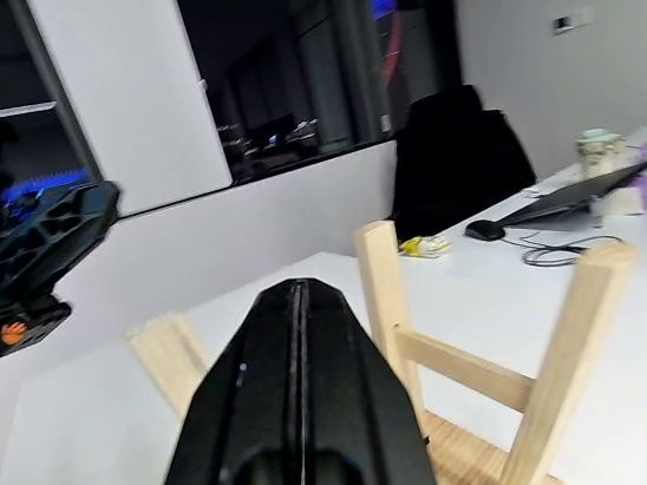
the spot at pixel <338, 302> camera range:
8 cm
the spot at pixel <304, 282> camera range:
9 cm
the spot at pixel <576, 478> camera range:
30 cm
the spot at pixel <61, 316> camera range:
19 cm
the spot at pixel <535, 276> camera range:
64 cm
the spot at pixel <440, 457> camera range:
31 cm
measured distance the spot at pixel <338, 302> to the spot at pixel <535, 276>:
67 cm
